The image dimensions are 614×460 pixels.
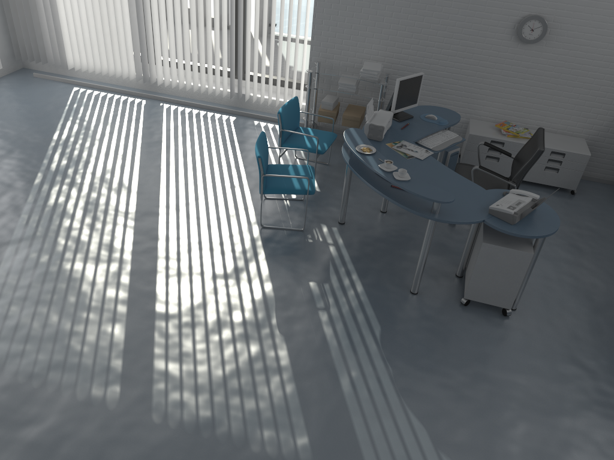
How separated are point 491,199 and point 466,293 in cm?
74

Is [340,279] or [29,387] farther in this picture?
[340,279]

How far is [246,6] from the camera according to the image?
603cm

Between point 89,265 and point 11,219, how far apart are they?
1002 millimetres

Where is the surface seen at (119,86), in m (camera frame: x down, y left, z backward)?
(-1.94, 2.54, -7.19)

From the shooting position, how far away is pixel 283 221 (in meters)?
4.86

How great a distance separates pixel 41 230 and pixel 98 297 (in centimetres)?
105

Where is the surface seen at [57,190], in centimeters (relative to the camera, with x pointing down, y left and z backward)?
(-37, 233, -498)

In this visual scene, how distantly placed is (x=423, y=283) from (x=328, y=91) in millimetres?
2953

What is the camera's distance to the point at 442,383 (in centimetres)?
348

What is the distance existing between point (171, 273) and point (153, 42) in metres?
4.21

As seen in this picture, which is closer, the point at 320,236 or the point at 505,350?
the point at 505,350

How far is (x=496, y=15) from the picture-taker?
5.40 meters

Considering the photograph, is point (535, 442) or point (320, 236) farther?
point (320, 236)

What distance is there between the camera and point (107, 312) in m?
3.75

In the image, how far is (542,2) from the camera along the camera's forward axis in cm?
523

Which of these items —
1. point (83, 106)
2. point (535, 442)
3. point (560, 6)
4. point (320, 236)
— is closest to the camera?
point (535, 442)

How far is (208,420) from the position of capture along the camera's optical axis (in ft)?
10.2

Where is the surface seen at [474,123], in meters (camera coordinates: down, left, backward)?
(-1.18, -1.86, -5.89)

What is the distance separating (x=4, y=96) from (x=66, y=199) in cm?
273

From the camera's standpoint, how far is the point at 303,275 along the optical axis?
14.0 feet

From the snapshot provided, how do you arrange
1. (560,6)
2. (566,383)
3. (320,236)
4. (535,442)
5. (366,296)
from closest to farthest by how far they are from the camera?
(535,442)
(566,383)
(366,296)
(320,236)
(560,6)

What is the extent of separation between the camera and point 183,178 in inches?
211
